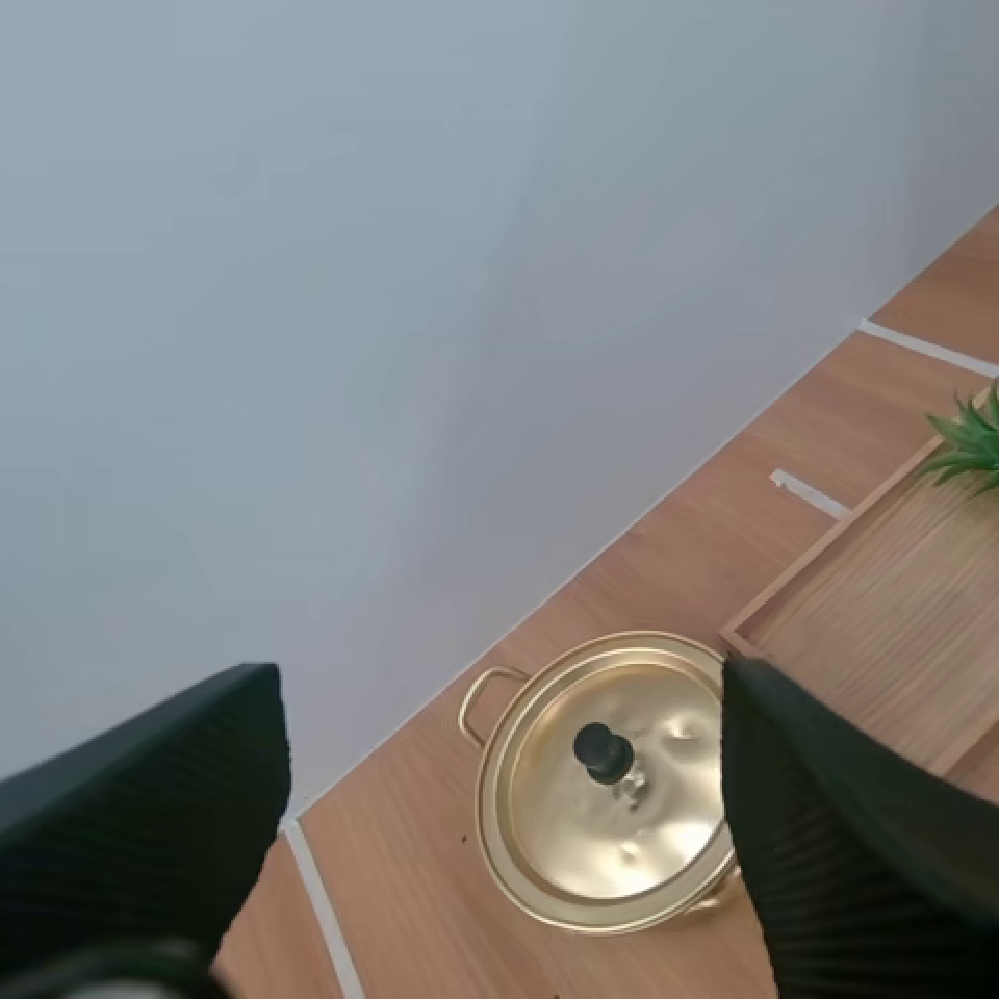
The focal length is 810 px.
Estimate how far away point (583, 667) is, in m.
0.491
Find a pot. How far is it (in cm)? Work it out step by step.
Position in the image: (617, 800)
Opposite edges: (593, 642), (609, 933)
Apparent size = sqrt((609 - 593)**2 + (933 - 642)**2) = 291 px
True size ~ 16.3 cm
Depth = focal length * true size / apparent size = 810 * 16.3 / 291 = 45.4 cm
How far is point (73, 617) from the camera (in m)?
0.450
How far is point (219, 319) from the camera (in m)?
0.421
